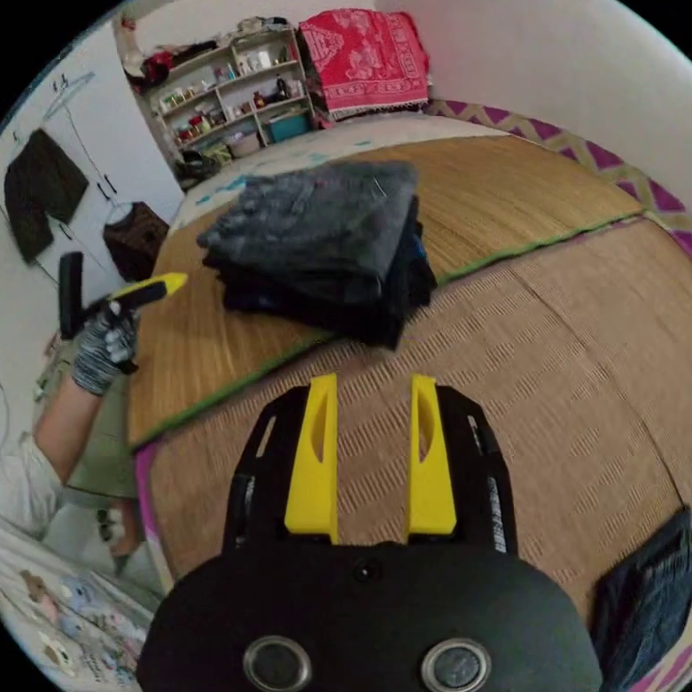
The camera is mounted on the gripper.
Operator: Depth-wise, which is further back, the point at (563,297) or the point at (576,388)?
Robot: Looks like the point at (563,297).
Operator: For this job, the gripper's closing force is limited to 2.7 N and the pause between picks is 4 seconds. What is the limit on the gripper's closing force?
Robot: The closing force is limited to 2.7 N.
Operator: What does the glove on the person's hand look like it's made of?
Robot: It looks like a knitted fabric in mottled grey.
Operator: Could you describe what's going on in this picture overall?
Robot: A gripper with yellow fingers is held over a mat-covered surface in what looks like a bedroom, facing a pile of dark folded clothes. A person on the left wears a glove and holds another black and yellow tool. Behind them are white cabinets with clothes hanging on them, a cluttered shelf and a bright red patterned cloth.
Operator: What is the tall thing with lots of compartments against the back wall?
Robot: It is a shelving unit filled with small bottles, containers and other household items.
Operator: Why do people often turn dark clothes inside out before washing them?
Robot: It helps reduce fading and wear on the outer side of the fabric.
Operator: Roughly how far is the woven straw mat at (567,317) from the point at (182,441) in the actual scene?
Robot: That's roughly 0.649 m.
